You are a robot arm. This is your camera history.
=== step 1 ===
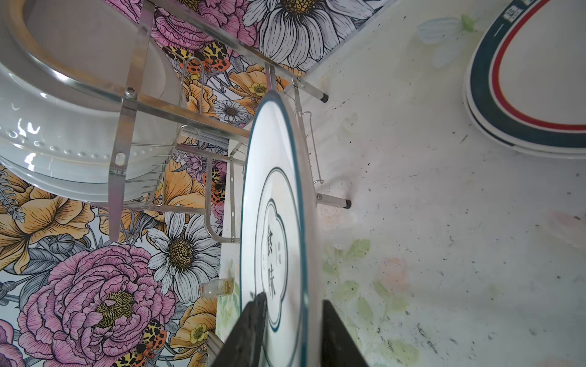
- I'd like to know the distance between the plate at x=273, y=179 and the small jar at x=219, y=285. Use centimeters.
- 62.7 cm
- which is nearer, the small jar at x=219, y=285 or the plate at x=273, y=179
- the plate
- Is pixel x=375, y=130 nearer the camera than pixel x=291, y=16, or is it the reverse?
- pixel x=375, y=130
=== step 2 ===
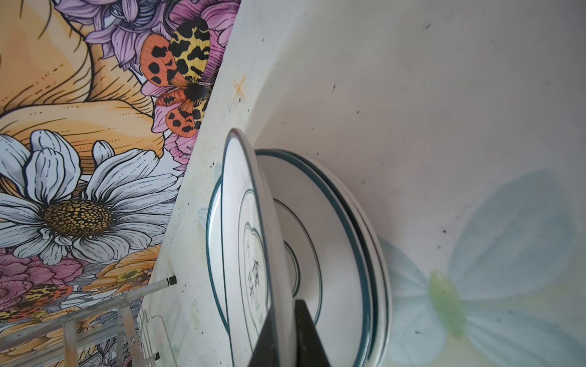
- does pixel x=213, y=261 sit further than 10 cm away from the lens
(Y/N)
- Y
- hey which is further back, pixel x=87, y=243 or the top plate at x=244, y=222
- pixel x=87, y=243
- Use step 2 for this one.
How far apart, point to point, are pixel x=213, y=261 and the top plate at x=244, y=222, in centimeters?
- 7.1 cm
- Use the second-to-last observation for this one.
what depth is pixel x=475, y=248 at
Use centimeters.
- 23.6 cm
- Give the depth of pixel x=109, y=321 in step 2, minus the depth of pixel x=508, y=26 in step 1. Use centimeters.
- 50.2 cm
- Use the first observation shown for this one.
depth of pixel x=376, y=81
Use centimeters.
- 36.2 cm
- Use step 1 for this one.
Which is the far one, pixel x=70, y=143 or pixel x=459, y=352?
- pixel x=459, y=352
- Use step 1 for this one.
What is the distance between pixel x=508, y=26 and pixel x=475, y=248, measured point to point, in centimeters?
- 22.9 cm
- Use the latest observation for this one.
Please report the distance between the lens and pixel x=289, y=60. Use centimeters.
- 17.2 cm
